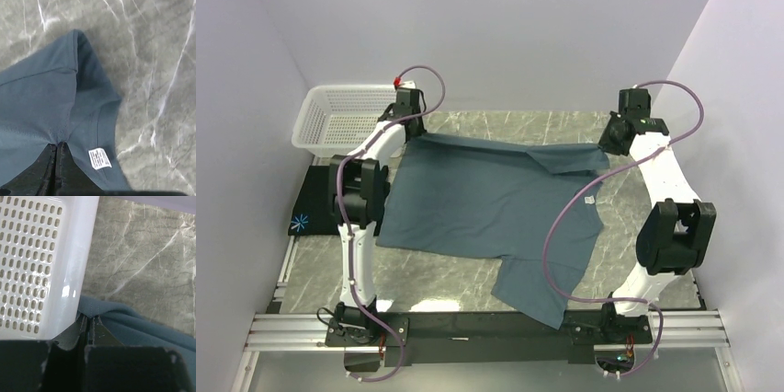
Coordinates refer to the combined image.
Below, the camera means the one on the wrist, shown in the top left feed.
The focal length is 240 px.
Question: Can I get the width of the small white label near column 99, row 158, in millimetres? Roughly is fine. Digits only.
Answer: 23

